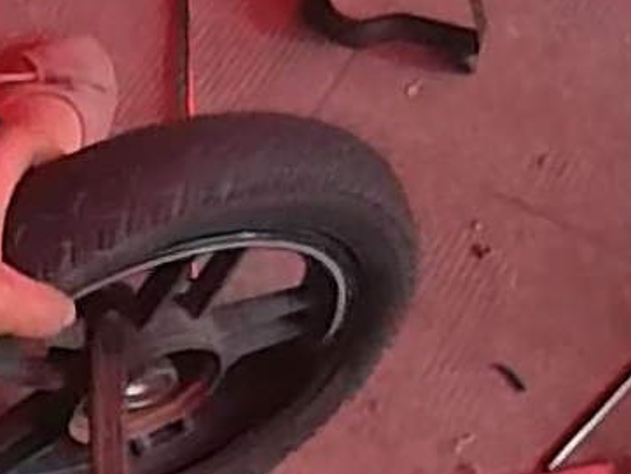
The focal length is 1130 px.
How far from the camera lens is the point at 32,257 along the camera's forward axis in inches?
19.49

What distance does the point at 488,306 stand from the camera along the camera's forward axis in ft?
2.793

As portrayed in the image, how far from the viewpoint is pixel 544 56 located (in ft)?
3.099

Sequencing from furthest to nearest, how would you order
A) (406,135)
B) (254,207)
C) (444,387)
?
1. (406,135)
2. (444,387)
3. (254,207)

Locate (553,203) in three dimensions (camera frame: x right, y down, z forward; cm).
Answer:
(18.9, -2.7, 89.1)

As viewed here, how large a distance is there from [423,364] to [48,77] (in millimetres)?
359

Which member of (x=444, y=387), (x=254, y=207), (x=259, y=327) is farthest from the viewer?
(x=444, y=387)

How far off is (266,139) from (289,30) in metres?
0.424

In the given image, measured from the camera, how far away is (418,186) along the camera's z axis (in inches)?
35.42

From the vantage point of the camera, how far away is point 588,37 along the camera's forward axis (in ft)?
3.128

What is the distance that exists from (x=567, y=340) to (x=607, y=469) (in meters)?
0.102

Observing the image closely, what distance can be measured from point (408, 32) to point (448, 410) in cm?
32.0

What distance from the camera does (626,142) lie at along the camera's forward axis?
2.995ft

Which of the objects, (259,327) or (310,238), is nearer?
(310,238)

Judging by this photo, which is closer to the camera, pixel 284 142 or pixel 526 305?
pixel 284 142

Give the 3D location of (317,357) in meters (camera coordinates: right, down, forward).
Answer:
(0.001, 0.080, 0.748)

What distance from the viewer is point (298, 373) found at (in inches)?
29.57

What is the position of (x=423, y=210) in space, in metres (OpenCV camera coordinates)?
(0.085, -0.021, 0.887)

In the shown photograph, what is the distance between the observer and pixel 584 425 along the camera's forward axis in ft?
2.660

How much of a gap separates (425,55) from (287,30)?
0.383 feet

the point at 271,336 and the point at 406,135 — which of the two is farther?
the point at 406,135

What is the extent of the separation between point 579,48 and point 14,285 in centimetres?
62.4

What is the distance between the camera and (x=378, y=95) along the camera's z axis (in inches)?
36.64
